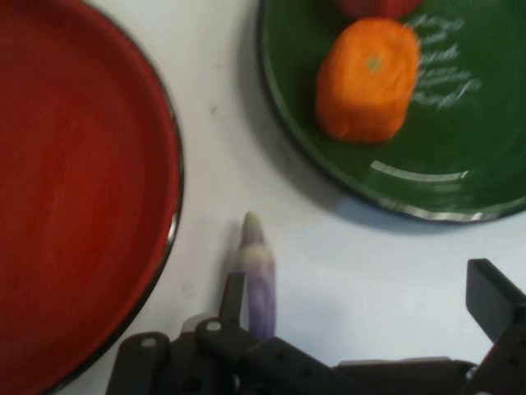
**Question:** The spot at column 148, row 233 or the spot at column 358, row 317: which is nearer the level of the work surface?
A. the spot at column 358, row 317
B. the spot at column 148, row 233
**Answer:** A

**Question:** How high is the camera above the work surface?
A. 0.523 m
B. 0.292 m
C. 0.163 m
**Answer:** B

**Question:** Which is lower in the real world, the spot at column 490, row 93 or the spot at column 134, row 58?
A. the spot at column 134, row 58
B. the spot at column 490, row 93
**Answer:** B

